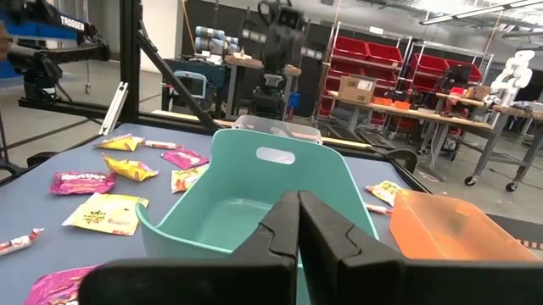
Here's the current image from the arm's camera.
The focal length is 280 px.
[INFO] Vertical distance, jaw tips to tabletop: 18.7 cm.
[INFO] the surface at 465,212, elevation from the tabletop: 4.9 cm.
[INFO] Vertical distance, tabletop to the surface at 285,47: 24.4 cm.
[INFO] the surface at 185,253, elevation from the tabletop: 10.8 cm.
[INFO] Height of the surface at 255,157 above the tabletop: 7.9 cm.
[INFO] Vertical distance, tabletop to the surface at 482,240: 3.3 cm.
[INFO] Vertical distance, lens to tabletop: 24.1 cm.
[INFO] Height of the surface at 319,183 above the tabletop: 6.6 cm.
